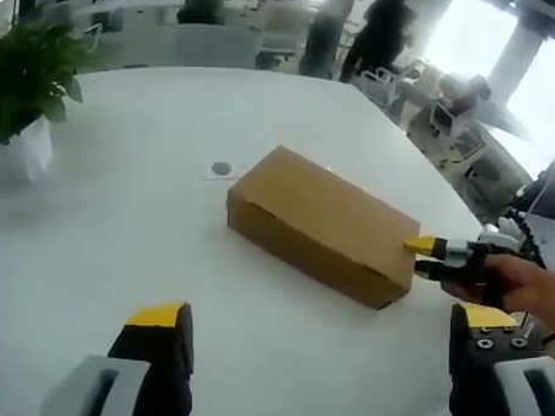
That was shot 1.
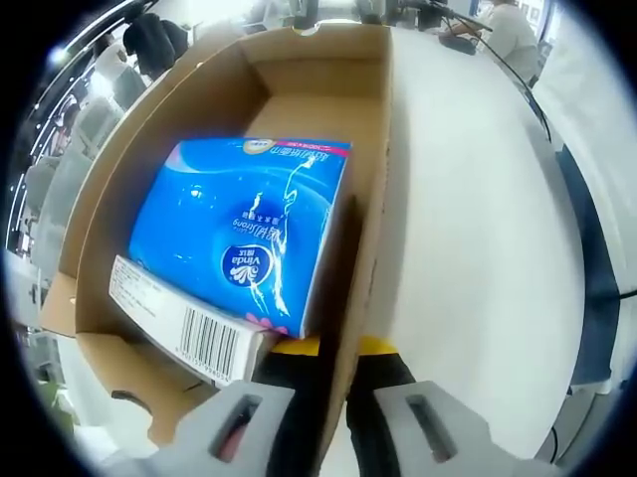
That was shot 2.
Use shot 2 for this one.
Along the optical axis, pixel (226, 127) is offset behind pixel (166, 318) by 3.8 inches.
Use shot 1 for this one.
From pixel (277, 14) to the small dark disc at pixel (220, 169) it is 77.2 inches.
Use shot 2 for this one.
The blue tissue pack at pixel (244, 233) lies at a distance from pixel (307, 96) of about 7.8 inches.
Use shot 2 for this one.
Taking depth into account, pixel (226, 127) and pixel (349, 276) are 7.1 inches apart.
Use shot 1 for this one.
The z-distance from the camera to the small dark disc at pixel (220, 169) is 20.8 inches.
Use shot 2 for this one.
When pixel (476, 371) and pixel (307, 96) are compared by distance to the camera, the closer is pixel (476, 371).
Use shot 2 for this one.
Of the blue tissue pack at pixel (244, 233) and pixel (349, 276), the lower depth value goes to the blue tissue pack at pixel (244, 233).
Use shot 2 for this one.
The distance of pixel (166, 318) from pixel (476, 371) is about 7.7 inches.
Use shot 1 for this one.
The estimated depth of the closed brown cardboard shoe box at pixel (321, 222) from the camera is 14.7 inches.
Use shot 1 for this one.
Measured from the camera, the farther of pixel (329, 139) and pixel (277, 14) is pixel (277, 14).
